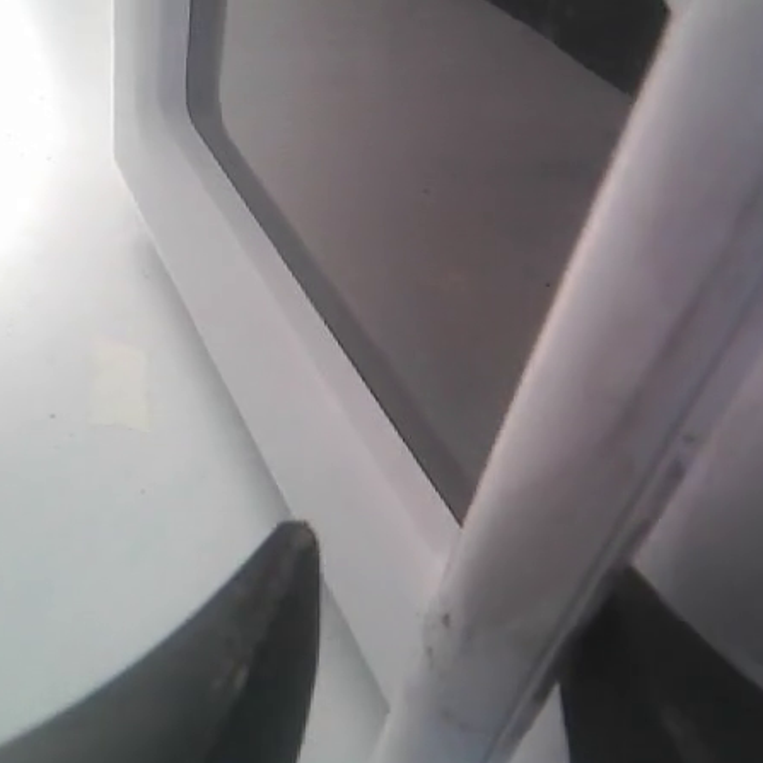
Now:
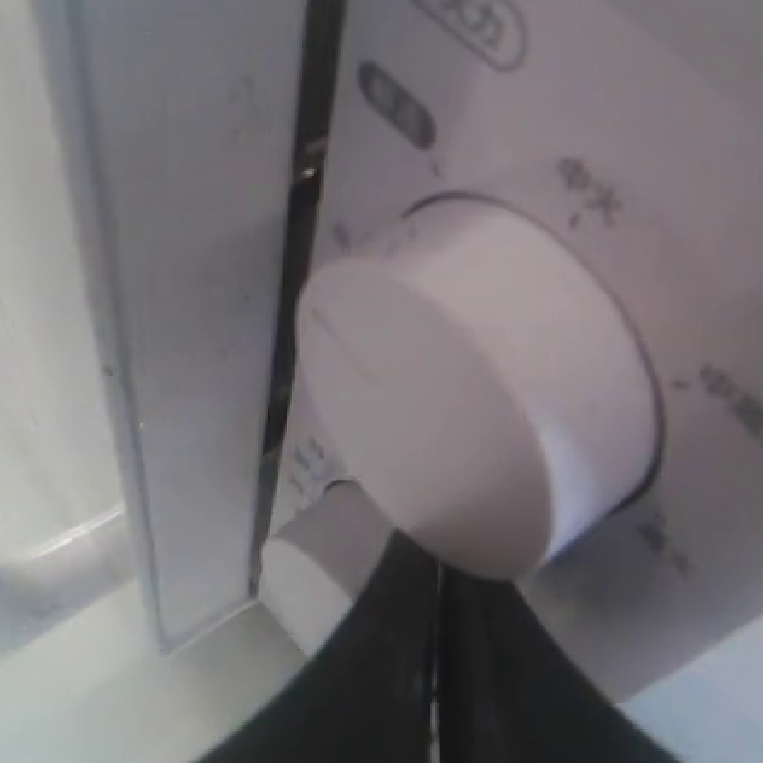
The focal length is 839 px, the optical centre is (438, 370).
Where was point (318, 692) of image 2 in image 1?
on the gripper
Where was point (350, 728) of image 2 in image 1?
on the gripper
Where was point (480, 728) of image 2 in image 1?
on the gripper
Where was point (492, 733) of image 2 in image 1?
on the gripper
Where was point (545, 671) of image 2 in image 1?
on the gripper
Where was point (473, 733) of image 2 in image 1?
on the gripper
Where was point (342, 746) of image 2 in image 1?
on the gripper
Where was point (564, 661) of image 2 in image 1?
on the gripper
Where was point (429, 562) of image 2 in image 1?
on the gripper
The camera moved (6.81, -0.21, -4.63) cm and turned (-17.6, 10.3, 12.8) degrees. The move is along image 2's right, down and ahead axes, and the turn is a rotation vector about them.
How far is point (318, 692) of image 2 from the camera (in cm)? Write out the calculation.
Same point in image 1: it moves with the camera, so can't triangulate
Depth ~ 7.5 cm
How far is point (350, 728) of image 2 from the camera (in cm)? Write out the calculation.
Same point in image 1: it moves with the camera, so can't triangulate
Depth ~ 7.0 cm
